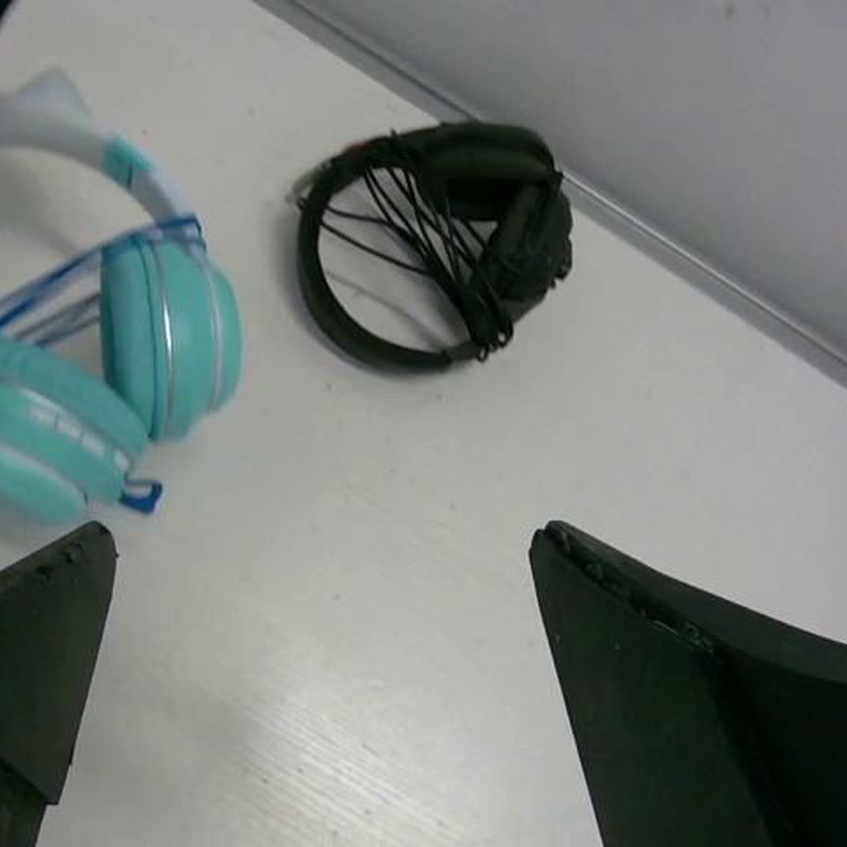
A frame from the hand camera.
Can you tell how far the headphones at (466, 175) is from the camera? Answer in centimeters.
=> 43.6
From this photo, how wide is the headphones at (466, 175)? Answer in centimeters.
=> 17.2
